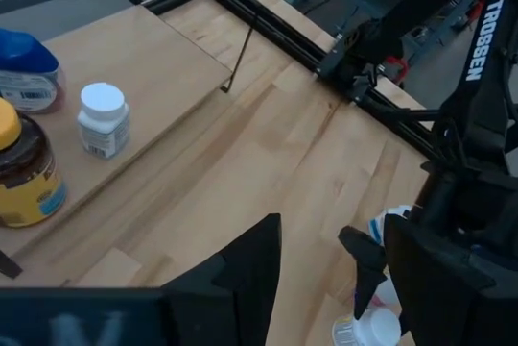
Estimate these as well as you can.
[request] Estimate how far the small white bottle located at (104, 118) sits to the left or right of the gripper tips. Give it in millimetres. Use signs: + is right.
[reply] -228
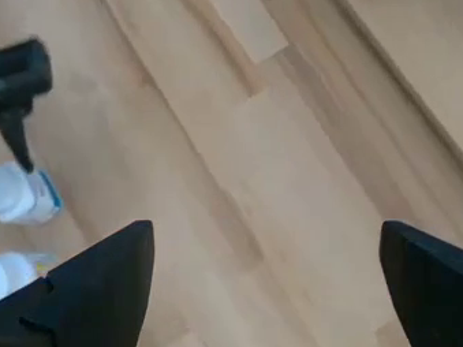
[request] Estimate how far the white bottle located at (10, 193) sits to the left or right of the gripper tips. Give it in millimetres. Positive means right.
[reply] -191
